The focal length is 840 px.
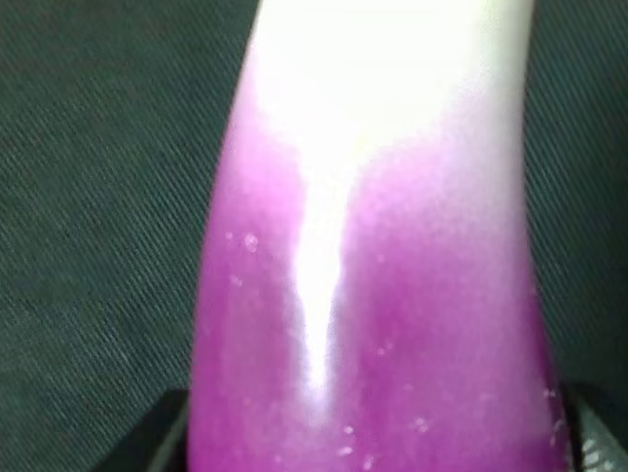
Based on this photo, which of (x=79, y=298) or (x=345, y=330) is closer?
(x=345, y=330)

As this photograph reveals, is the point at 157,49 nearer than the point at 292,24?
No

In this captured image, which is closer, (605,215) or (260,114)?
(260,114)

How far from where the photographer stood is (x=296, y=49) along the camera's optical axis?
9.0 cm

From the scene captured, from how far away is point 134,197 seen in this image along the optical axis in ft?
0.850

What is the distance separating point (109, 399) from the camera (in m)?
0.271

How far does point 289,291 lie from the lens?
0.287ft

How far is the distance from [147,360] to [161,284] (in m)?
0.025

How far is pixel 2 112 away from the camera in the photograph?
0.844ft

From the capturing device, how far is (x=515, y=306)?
9.0 centimetres

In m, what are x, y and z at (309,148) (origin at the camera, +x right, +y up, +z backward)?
(-0.001, 0.009, -0.088)

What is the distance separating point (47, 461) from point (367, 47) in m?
0.229

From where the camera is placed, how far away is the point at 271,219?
0.089m

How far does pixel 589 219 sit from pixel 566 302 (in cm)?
2.6

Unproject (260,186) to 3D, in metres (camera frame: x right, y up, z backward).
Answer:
(-0.006, 0.005, -0.090)

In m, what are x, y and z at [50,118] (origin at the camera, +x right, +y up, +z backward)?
(-0.078, 0.035, -0.257)

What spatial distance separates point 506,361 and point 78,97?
197 mm

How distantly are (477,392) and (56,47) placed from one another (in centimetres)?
20.3

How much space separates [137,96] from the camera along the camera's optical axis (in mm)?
254

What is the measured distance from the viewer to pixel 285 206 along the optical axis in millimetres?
88
